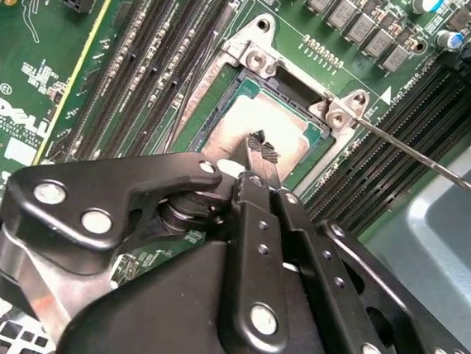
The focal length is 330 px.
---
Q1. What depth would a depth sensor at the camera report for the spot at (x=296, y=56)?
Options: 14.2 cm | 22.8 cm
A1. 14.2 cm

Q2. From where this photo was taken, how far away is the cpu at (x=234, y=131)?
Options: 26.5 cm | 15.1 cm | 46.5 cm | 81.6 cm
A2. 15.1 cm

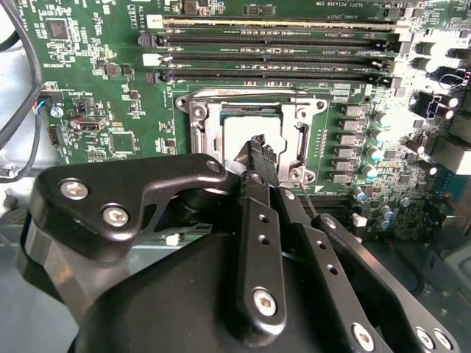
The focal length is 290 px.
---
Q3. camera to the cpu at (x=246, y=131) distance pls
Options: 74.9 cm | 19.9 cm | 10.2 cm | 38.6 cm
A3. 19.9 cm

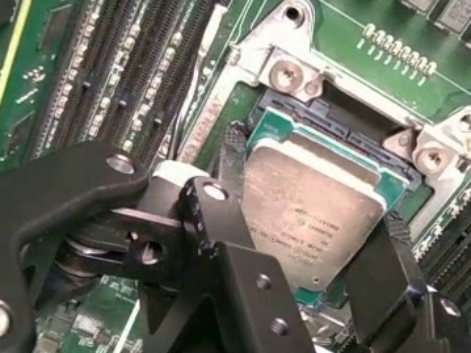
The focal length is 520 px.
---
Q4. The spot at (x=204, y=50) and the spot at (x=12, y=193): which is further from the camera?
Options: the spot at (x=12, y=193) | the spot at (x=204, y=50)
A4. the spot at (x=204, y=50)

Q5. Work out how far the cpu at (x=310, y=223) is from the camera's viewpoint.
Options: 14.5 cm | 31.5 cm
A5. 14.5 cm

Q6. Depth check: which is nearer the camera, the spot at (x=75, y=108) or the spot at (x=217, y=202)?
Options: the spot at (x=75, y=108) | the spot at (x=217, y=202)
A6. the spot at (x=217, y=202)

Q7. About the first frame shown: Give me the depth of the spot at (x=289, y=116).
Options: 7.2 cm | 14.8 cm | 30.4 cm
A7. 14.8 cm

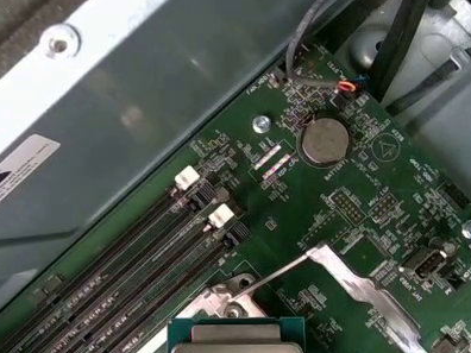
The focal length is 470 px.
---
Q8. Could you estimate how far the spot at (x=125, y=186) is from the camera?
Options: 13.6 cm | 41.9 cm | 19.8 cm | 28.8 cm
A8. 19.8 cm

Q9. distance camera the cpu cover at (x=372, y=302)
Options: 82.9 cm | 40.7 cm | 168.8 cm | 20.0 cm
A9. 20.0 cm

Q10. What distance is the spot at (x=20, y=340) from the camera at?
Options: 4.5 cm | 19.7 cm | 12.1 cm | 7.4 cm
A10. 19.7 cm

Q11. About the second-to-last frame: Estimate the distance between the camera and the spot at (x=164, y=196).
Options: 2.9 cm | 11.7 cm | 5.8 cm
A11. 11.7 cm

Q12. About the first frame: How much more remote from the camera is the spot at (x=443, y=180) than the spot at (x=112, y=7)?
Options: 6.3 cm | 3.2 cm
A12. 6.3 cm

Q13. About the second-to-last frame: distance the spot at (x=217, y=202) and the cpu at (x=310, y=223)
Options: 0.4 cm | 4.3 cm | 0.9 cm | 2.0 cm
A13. 4.3 cm

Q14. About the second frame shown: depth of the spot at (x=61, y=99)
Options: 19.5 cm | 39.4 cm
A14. 19.5 cm

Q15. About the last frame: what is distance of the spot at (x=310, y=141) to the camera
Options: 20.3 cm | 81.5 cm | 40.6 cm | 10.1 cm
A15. 20.3 cm

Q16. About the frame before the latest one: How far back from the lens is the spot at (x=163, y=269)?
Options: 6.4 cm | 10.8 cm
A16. 10.8 cm

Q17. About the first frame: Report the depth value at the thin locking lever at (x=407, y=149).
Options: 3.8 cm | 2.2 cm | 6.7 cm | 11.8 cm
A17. 11.8 cm

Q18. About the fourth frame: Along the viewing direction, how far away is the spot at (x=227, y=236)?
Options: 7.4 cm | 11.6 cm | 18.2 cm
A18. 18.2 cm

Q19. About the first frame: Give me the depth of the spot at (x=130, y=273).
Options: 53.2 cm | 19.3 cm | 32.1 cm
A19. 19.3 cm

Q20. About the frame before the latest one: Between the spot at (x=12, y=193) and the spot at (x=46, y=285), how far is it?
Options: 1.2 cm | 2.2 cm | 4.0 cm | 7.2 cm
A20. 2.2 cm

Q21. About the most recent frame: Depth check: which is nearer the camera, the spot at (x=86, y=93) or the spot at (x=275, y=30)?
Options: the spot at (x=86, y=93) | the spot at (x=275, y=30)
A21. the spot at (x=86, y=93)

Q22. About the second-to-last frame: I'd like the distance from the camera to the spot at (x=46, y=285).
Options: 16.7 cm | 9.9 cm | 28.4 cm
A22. 9.9 cm

